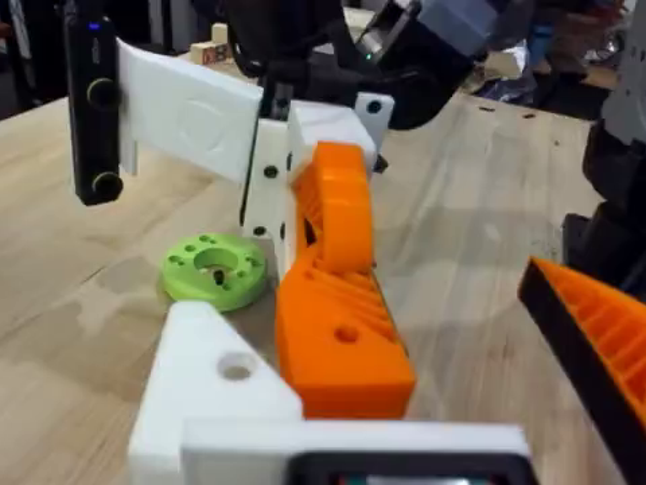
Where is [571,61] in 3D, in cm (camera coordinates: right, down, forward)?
(89.4, -65.3, 182.6)

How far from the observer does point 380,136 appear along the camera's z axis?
0.261 m

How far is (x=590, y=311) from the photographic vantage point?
187mm

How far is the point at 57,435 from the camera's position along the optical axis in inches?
11.31

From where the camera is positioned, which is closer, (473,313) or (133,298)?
(133,298)

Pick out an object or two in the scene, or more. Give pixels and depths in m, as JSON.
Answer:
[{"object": "holder", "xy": [189, 278], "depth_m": 0.387}, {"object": "wedge", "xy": [335, 303], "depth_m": 0.171}, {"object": "green disc", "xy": [217, 267], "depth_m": 0.428}]

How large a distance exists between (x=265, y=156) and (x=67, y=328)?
0.717ft

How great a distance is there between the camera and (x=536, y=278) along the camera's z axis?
0.613 ft

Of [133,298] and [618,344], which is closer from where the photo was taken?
[618,344]

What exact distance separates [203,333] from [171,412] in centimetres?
3.0

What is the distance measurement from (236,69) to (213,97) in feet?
2.238

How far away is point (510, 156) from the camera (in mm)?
720

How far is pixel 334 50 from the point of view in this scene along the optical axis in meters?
0.350

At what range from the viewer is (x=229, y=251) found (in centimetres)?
42.4

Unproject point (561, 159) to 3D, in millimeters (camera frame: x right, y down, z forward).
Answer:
(346, -120, 733)

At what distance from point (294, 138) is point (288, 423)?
5.74 inches

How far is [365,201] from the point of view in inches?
7.34

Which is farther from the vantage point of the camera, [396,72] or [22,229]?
[22,229]
